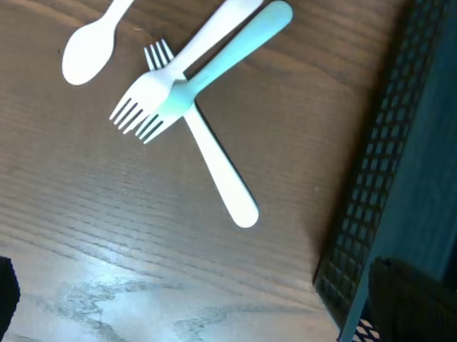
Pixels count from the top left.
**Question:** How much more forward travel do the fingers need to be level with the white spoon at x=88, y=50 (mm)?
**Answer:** Still 226 millimeters.

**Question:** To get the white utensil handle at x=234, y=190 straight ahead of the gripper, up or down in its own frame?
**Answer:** The gripper should go down.

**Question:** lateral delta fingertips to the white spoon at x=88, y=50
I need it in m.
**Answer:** 0.078 meters to the left.

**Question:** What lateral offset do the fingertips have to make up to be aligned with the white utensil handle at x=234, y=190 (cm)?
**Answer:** From here, 3.7 centimeters to the right.

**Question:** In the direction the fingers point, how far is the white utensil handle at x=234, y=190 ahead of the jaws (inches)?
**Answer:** About 7.3 inches, forward only.

